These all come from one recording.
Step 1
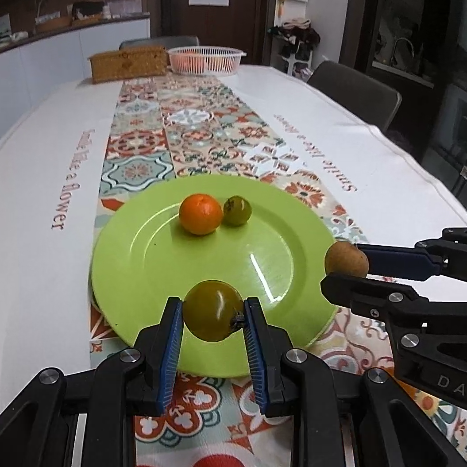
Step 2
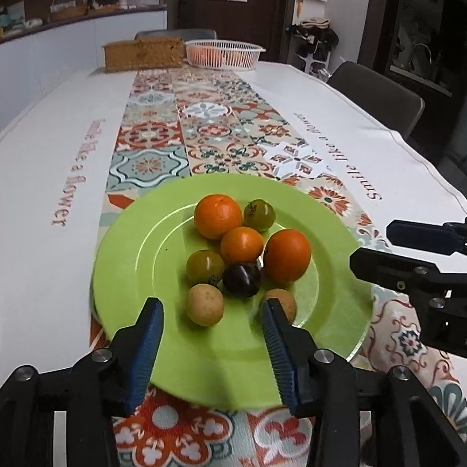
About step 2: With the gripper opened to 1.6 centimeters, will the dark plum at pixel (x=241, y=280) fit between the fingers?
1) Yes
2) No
2
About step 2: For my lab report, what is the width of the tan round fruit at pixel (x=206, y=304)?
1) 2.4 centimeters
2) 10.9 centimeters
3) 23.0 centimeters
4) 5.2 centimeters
1
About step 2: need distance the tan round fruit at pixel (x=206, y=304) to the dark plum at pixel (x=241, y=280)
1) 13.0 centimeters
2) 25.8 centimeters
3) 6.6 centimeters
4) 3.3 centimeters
4
